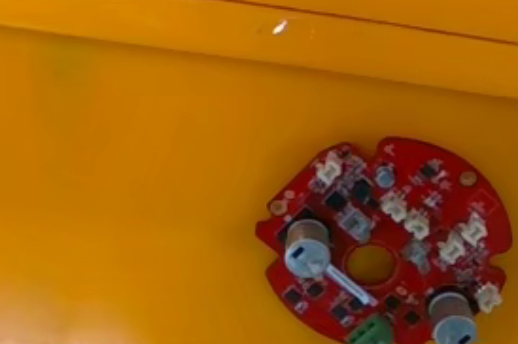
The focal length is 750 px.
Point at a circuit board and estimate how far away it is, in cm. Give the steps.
Location: (435, 220)
Opposite edges: (261, 222), (490, 258)
Size in the image = √((490 - 261)² + (258 - 222)²) = 232 px
Physical size ≈ 8.7 cm
Distance from the camera = focal length × physical size / size in the image = 750 × 8.7 / 232 = 28.1 cm
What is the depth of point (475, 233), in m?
0.268
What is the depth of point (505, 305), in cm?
29.7
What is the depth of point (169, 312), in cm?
29.0
